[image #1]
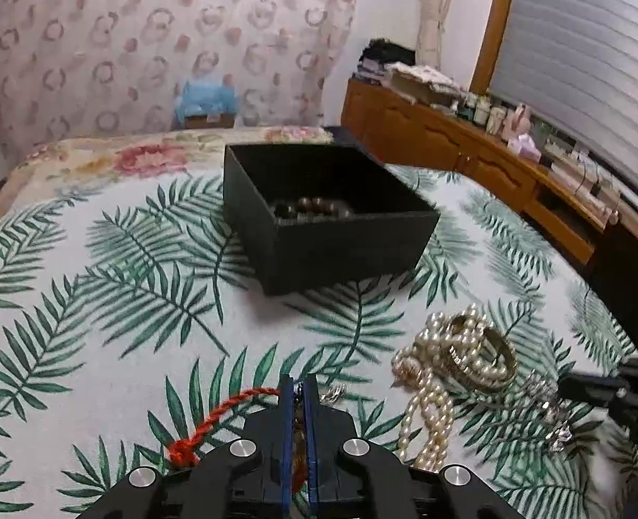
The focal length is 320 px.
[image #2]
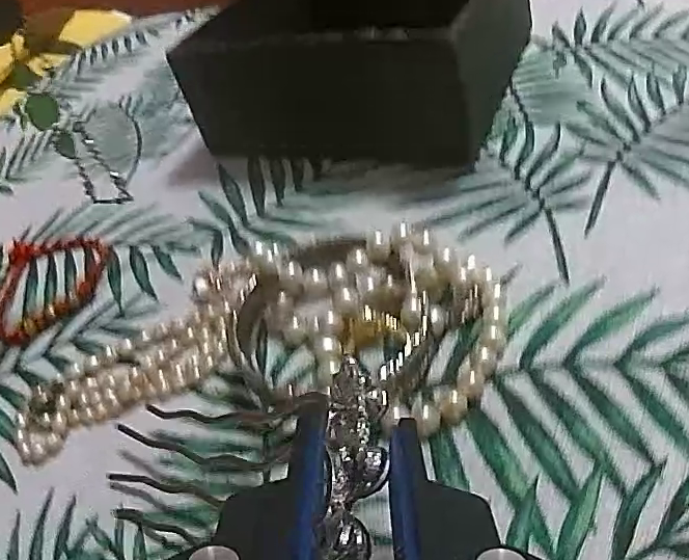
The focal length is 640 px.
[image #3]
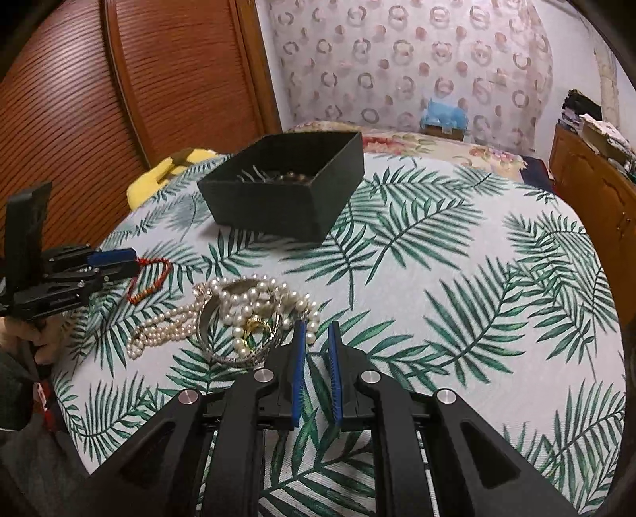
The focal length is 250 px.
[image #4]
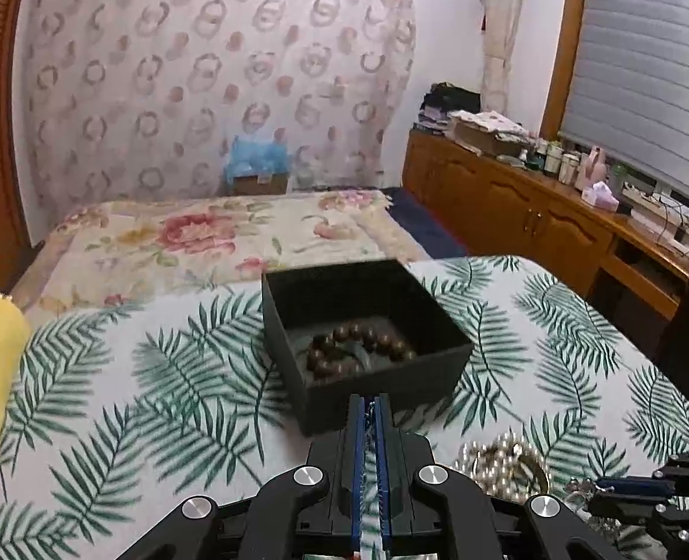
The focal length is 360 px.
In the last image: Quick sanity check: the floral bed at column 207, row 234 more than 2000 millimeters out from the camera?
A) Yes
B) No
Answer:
B)
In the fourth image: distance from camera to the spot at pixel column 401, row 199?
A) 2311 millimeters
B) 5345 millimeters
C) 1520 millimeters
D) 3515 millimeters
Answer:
C)
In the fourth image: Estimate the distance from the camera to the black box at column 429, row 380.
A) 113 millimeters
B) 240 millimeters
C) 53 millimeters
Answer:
B)
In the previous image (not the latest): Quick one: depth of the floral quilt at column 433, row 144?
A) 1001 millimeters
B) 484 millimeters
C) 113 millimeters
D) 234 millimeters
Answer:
A)
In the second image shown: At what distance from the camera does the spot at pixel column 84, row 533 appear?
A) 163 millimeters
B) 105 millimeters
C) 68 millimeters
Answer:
A)
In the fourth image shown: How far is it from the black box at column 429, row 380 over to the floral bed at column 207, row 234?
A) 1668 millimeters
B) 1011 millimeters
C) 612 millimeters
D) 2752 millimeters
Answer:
B)
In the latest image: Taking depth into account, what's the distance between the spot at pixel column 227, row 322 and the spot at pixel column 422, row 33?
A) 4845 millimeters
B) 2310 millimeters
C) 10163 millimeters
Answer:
B)
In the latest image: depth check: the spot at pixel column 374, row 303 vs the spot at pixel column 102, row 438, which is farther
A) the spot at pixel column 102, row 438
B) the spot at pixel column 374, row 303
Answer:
B)
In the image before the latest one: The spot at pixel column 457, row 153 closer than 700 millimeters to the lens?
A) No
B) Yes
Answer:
A)
